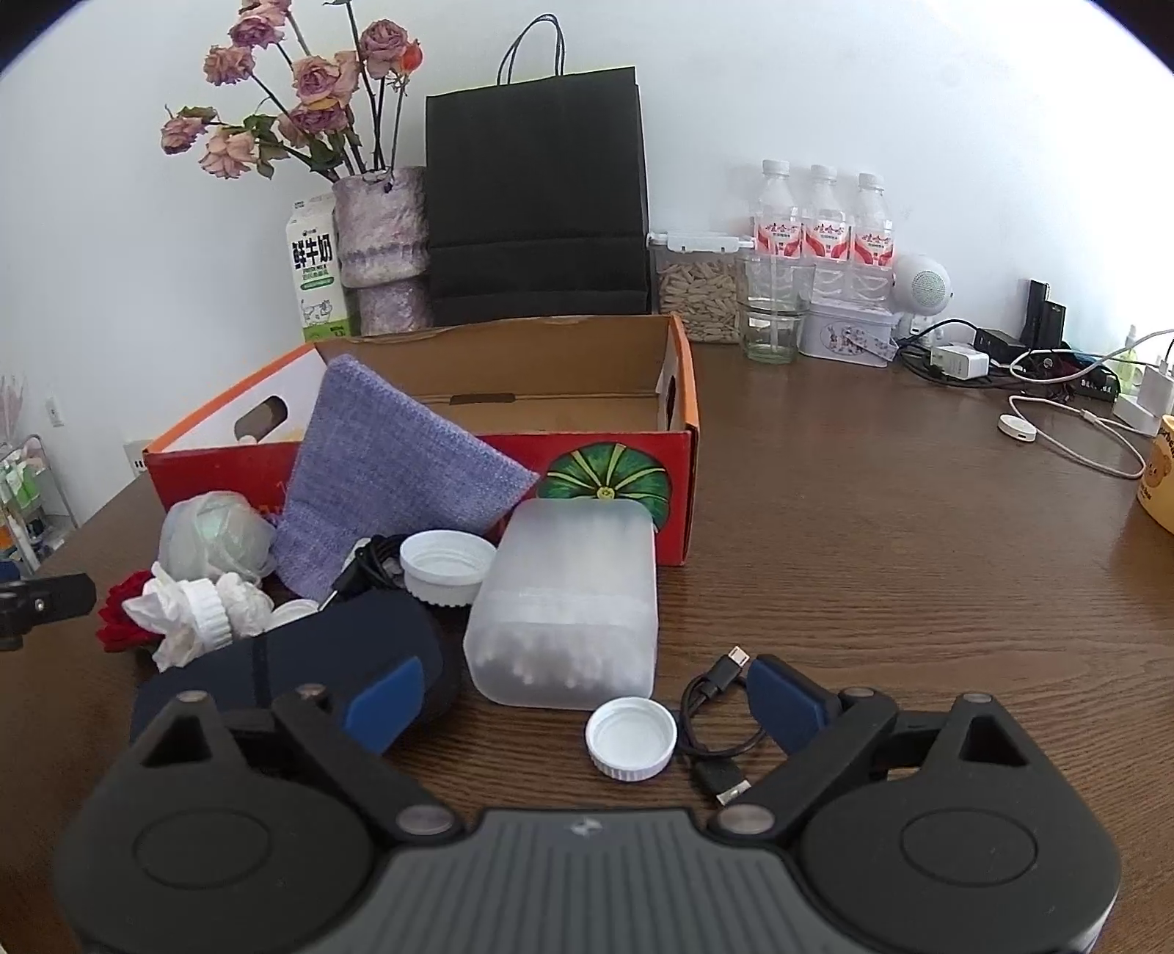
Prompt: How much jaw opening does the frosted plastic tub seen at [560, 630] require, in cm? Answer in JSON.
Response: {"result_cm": 6.2}

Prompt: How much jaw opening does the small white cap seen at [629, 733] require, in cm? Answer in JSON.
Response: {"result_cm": 3.0}

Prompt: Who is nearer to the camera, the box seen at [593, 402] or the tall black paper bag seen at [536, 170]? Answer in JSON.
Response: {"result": "box"}

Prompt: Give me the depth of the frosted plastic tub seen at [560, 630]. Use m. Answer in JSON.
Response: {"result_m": 0.176}

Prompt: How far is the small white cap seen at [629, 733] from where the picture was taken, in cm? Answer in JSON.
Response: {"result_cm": 17.3}

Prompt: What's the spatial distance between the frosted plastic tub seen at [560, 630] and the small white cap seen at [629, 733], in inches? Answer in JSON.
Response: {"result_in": 1.7}

